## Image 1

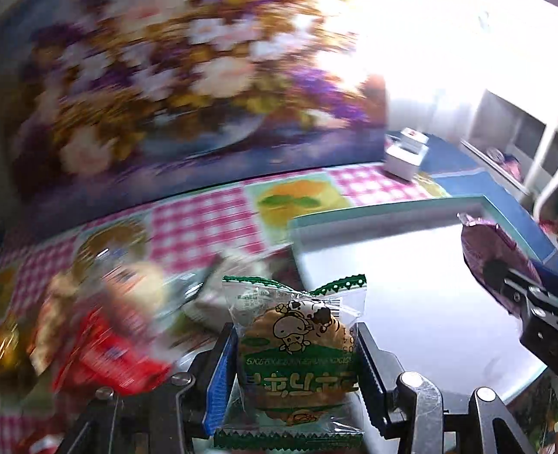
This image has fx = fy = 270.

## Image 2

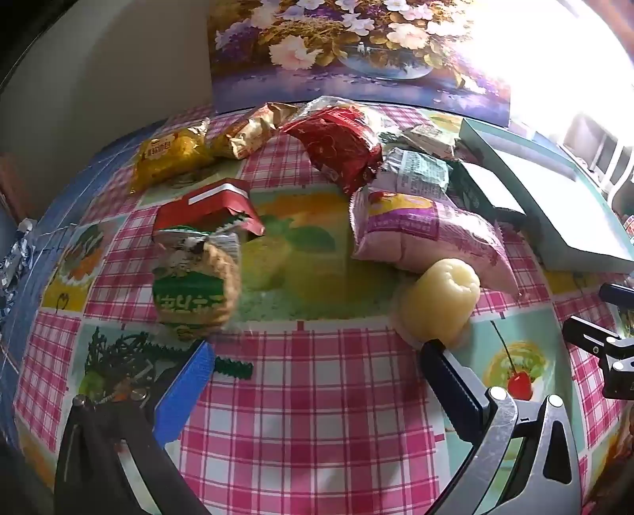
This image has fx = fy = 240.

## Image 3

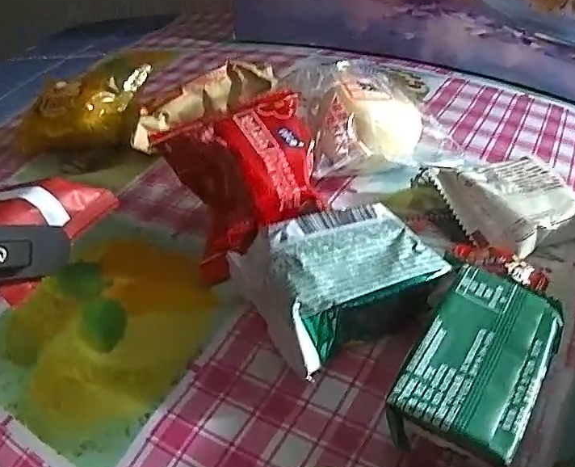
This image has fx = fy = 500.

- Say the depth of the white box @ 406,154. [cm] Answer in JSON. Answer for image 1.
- {"value_cm": 36.4}
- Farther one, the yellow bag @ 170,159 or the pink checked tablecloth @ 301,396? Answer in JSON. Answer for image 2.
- {"value": "yellow bag"}
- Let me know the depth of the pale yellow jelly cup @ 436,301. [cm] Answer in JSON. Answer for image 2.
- {"value_cm": 9.6}
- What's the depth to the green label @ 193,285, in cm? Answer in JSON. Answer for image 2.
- {"value_cm": 11.1}
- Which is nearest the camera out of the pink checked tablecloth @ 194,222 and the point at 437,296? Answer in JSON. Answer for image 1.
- {"value": "point at 437,296"}
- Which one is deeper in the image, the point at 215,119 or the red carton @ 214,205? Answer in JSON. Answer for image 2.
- {"value": "point at 215,119"}
